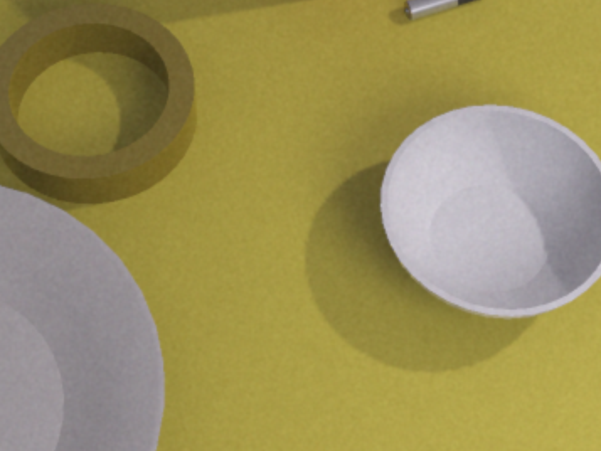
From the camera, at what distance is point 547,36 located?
2.090 ft

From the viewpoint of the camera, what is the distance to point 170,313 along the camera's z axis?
0.558m

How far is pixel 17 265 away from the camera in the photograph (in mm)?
556

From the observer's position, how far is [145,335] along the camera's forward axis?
528 mm

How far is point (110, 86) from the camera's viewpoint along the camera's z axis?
2.020 feet

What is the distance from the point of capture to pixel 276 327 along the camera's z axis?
21.91 inches

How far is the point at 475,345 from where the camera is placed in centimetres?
55.4
